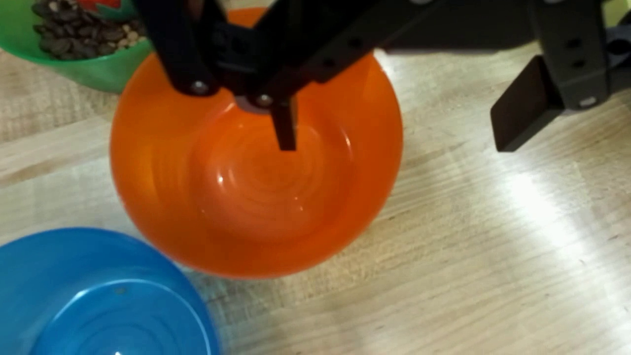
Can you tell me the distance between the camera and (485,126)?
1.029ft

